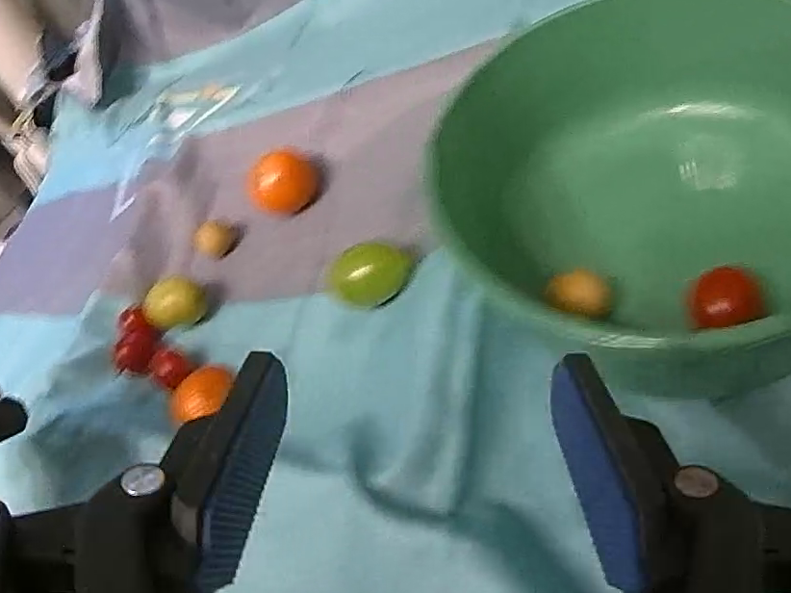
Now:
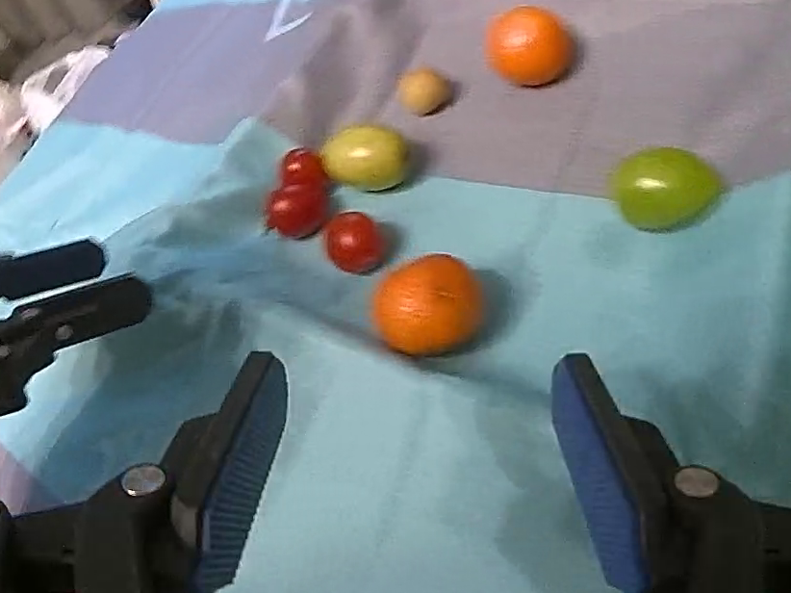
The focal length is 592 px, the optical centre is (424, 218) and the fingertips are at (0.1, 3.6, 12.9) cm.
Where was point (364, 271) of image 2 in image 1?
[176, 388]
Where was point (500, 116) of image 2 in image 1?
[272, 244]
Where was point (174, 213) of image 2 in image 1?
[54, 375]
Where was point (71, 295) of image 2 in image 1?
out of view
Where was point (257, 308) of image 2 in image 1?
[114, 431]
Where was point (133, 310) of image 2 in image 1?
[12, 422]
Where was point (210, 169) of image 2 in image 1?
[73, 337]
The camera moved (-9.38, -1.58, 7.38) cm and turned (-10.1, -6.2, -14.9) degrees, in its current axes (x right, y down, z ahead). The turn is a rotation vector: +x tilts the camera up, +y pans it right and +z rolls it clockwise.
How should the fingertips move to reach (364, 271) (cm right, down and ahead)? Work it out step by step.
Same point in image 1: (176, 388)
Lens distortion: too large to triangulate
Depth by eye ≈ 27.1 cm
Right of the camera = (x - centre x) * depth / focal length = (364 - 424) * 27.1 / 592 = -2.7 cm
Down from the camera = (y - centre y) * depth / focal length = (271 - 218) * 27.1 / 592 = 2.4 cm
Offset = (right, down, depth) - fingertips = (-2.7, 2.4, 27.1) - (0.1, 3.6, 12.9) = (-2.8, -1.2, 14.2) cm
Between the fingers? no
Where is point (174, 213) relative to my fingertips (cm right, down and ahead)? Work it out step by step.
Same point in image 1: (54, 375)
Lens distortion: too large to triangulate
Depth by eye ≈ 29.5 cm
Right of the camera ≈ -13.3 cm
Down from the camera ≈ -0.3 cm
Offset = (right, down, depth) - fingertips = (-13.3, -0.3, 29.5) - (0.1, 3.6, 12.9) = (-13.4, -3.9, 16.6) cm
Between the fingers? no
